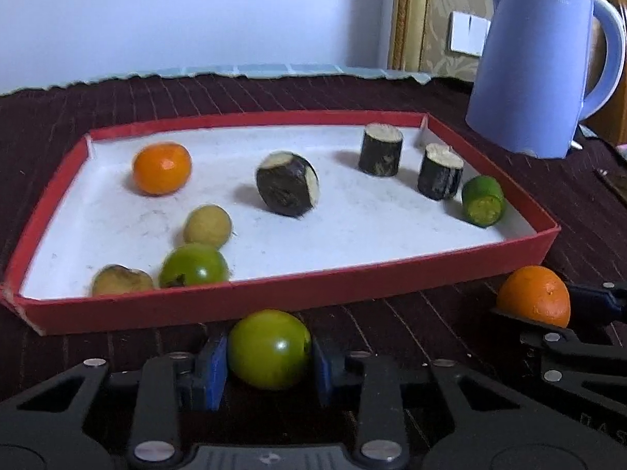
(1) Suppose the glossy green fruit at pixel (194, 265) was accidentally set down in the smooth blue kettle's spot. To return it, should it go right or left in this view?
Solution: Left
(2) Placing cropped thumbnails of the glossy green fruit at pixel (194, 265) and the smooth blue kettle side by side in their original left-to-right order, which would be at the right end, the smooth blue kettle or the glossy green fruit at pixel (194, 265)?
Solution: The smooth blue kettle
